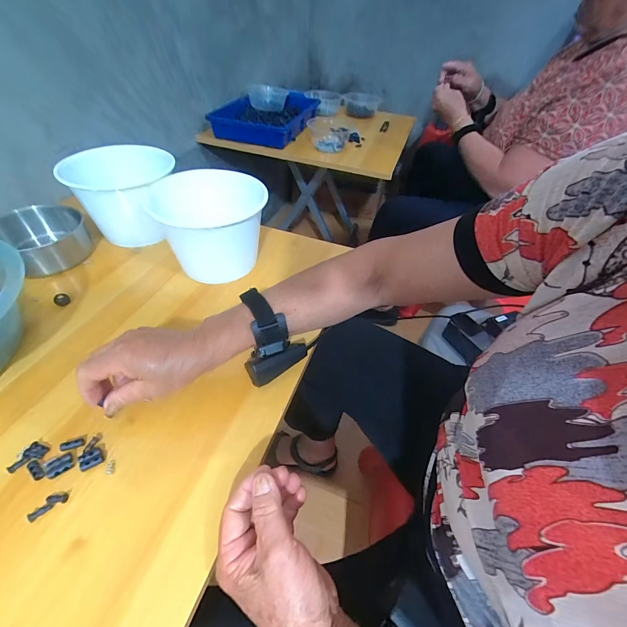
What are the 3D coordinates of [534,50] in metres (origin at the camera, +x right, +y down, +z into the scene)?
(0.718, -0.856, 1.013)

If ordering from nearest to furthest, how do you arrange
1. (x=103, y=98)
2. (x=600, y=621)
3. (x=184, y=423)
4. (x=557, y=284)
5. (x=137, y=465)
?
(x=600, y=621) → (x=557, y=284) → (x=137, y=465) → (x=184, y=423) → (x=103, y=98)

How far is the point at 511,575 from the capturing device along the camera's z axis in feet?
0.602

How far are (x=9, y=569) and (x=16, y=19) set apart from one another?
2.251 ft

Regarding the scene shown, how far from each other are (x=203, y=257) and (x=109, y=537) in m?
0.323

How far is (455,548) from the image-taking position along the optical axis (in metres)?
0.258

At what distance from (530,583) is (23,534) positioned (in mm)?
363

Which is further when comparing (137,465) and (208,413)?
(208,413)

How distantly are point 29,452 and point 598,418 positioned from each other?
44.2 centimetres

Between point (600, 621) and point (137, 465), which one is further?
point (137, 465)

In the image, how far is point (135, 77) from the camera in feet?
2.128

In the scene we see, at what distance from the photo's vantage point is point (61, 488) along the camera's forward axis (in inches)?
10.79

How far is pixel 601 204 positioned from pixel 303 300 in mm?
228

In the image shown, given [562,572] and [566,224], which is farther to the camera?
[566,224]

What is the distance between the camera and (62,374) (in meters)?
0.352

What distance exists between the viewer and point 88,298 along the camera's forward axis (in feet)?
1.432

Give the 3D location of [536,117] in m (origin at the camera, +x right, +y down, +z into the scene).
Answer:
(0.427, -0.376, 0.597)

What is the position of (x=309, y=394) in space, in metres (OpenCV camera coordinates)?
(-0.007, 0.128, 0.492)

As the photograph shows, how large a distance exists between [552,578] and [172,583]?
259mm

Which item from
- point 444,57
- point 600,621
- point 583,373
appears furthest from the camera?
point 444,57

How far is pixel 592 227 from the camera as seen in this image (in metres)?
0.177

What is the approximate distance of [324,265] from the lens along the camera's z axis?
0.333 meters

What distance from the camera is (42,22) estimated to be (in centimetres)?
47.6
